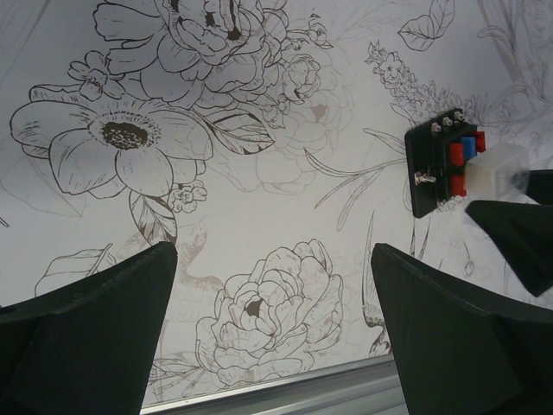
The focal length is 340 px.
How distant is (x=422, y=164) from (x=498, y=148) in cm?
6.8

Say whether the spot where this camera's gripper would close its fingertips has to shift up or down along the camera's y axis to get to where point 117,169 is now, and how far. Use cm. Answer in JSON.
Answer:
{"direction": "up", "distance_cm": 4.0}

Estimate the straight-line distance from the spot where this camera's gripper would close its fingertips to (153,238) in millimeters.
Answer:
92

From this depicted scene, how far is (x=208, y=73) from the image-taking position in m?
0.198

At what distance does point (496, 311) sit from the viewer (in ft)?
0.235

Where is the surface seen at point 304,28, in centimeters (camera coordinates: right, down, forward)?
(1.8, -11.7, 21.8)

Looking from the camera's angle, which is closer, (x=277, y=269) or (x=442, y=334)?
(x=442, y=334)

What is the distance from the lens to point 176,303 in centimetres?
22.9

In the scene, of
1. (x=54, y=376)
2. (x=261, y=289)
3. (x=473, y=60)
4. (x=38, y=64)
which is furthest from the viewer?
(x=473, y=60)

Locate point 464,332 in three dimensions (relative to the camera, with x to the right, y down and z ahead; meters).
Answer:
(0.044, 0.029, 0.078)

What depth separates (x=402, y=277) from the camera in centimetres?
11.6

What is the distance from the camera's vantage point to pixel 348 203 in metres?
0.278

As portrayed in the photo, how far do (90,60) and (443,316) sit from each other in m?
0.190

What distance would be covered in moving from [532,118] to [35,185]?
0.467 meters

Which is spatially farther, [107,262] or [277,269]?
[277,269]

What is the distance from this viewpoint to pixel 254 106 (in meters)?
0.217

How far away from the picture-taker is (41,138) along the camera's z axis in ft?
0.551

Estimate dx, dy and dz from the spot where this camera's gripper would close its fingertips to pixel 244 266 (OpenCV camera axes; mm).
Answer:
(-17, 24, 97)

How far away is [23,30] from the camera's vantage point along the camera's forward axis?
6.06 inches

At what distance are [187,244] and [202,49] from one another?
11.9cm

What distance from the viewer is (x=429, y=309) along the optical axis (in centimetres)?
9.5

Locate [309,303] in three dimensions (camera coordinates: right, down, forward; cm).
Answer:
(2.8, 8.0, 28.8)

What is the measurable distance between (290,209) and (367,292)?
0.130 metres

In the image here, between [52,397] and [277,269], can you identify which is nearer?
[52,397]

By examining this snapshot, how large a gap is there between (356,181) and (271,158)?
0.268 ft

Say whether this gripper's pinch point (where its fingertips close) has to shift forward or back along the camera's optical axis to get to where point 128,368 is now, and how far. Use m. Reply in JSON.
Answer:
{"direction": "back", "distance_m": 0.048}

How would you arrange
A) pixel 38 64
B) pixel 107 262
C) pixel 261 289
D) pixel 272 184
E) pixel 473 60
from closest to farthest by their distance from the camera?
pixel 38 64 → pixel 107 262 → pixel 272 184 → pixel 261 289 → pixel 473 60
